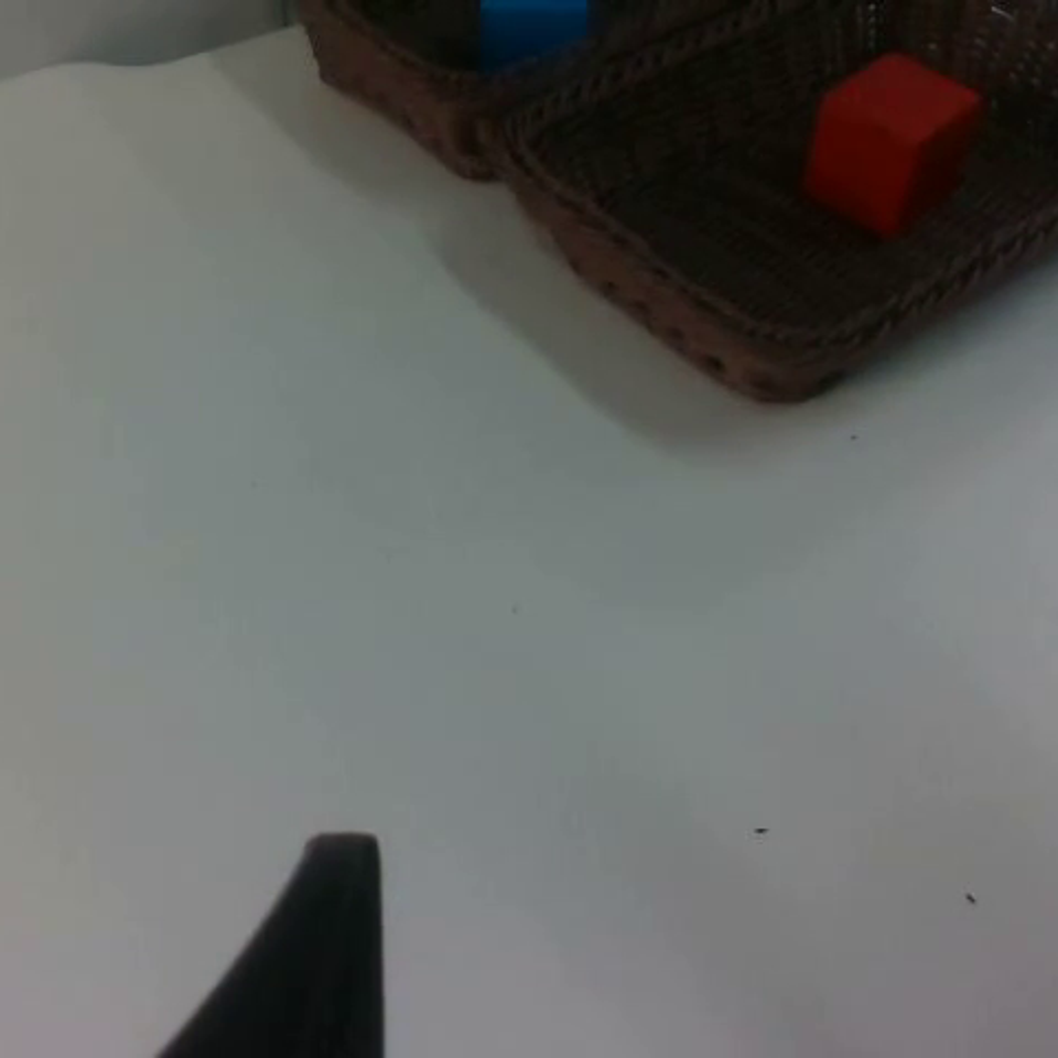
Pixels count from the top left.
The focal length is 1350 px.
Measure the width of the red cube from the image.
~2.8 inches
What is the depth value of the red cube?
~22.1 inches
